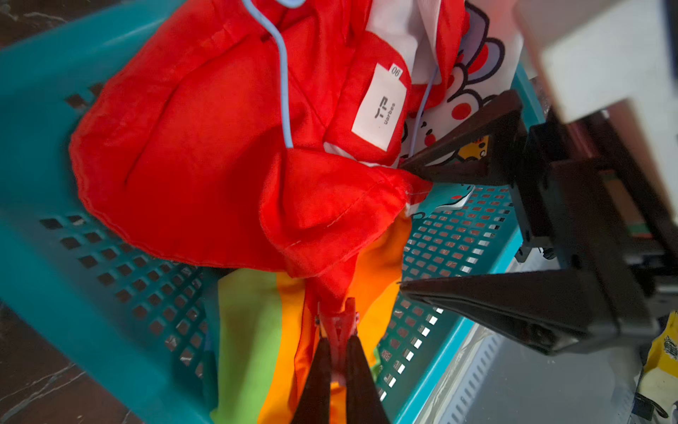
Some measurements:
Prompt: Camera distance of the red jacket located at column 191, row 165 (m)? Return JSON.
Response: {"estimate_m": 0.151}

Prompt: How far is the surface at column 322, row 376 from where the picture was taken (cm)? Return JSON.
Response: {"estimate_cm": 7.2}

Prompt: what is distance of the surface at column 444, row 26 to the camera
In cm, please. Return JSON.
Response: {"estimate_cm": 17.3}

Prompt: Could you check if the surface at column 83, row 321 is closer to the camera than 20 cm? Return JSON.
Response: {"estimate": true}

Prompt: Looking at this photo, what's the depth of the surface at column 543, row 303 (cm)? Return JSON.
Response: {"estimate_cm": 9.2}

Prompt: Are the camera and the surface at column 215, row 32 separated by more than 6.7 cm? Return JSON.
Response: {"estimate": true}

